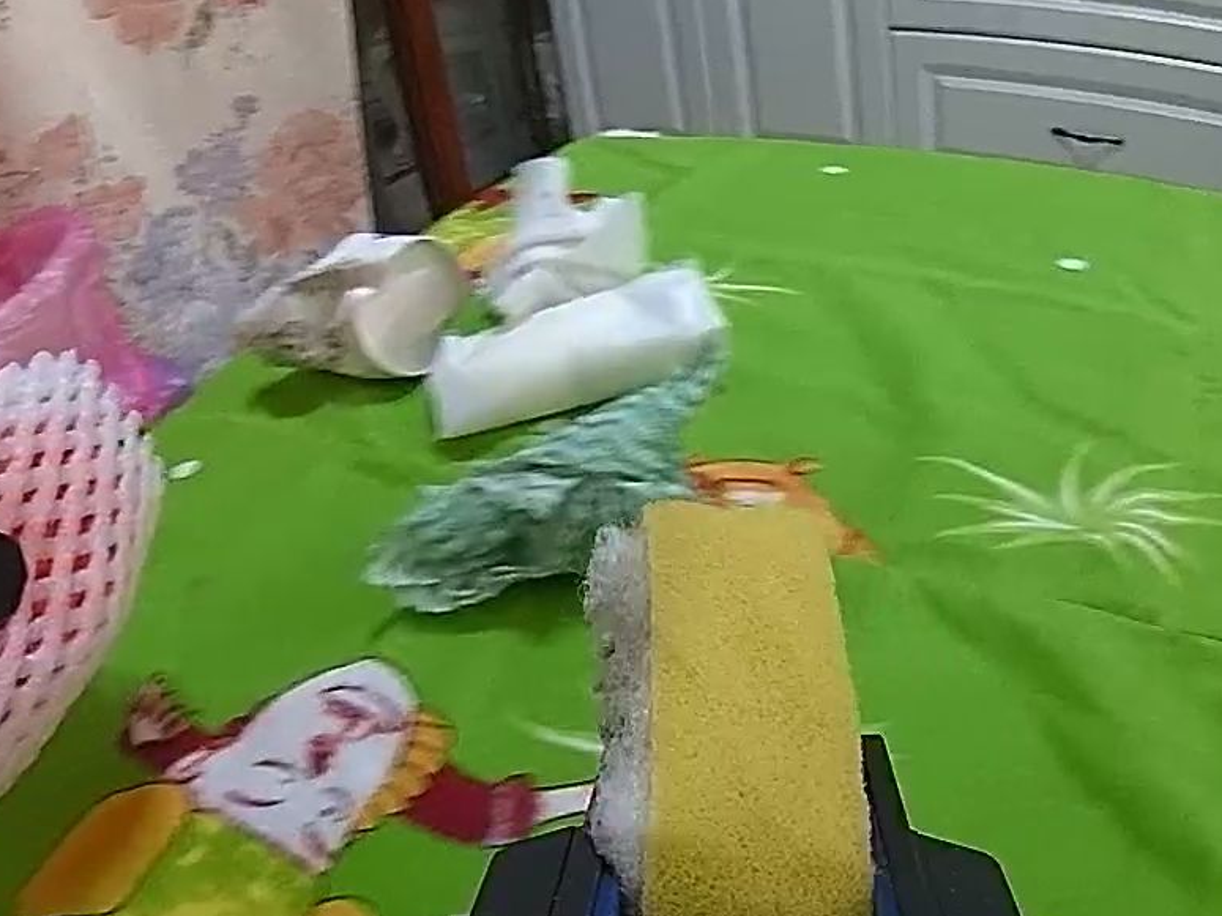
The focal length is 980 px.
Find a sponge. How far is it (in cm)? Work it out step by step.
Pixel: (730, 795)
Opposite edges: (597, 781), (861, 777)
Size in the image = √((861 - 597)² + (781 - 777)²) = 264 px
True size ≈ 2.8 cm
Depth = focal length × true size / size in the image = 980 × 2.8 / 264 = 10.4 cm
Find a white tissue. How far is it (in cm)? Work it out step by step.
Pixel: (617, 339)
Opposite edges: (430, 398), (717, 307)
Size in the image = √((717 - 430)² + (398 - 307)²) = 301 px
True size ≈ 9.4 cm
Depth = focal length × true size / size in the image = 980 × 9.4 / 301 = 30.6 cm
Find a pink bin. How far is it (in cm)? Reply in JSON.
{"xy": [29, 289], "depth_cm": 29.0}
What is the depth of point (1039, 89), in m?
1.504
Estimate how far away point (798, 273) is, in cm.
36.4
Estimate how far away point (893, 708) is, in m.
0.201
